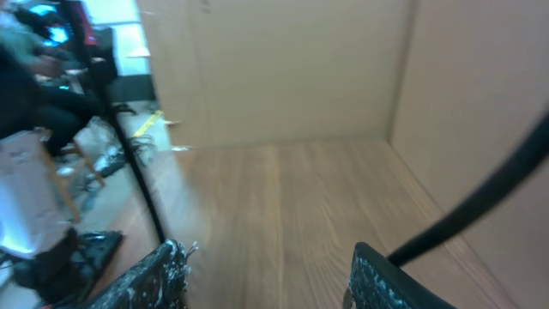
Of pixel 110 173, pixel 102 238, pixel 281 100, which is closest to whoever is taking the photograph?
pixel 102 238

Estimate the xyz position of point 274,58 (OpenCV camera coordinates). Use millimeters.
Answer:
(7, -291, 857)

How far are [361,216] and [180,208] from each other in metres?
0.451

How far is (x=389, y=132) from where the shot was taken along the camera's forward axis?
0.970 meters

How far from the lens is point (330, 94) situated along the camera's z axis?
0.918 m

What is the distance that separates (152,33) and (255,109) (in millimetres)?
379

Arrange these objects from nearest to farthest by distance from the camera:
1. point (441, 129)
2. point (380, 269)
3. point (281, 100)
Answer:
point (380, 269) < point (441, 129) < point (281, 100)

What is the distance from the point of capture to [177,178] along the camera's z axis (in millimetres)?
837

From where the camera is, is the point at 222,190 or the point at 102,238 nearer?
the point at 102,238

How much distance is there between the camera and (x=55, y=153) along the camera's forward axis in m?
1.836

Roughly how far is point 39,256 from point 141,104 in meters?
3.938

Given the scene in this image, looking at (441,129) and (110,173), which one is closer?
(441,129)

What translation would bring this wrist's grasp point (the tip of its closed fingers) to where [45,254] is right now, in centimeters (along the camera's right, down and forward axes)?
(-33.8, 11.6, 31.7)

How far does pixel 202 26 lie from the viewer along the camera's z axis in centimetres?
80.3

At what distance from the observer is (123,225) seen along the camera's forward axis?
26.48 inches

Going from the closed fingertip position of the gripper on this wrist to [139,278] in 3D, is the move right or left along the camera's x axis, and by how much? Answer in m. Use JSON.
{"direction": "left", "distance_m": 0.032}

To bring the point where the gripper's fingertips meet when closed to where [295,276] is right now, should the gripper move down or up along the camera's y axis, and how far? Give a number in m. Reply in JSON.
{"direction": "down", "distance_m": 0.199}

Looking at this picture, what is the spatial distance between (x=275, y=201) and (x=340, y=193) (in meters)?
0.171

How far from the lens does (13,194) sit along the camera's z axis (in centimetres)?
35.0

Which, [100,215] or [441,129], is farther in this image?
[100,215]

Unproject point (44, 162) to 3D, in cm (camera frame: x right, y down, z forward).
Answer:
(-30.2, 1.2, 36.6)

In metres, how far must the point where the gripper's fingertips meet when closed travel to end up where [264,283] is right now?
0.470

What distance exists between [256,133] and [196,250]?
487 mm

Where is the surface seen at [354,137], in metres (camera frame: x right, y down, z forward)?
(0.297, -0.056, 0.997)

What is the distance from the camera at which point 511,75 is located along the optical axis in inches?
17.95

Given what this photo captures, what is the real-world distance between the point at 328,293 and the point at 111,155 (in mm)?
2921

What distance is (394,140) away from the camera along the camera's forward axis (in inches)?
35.88
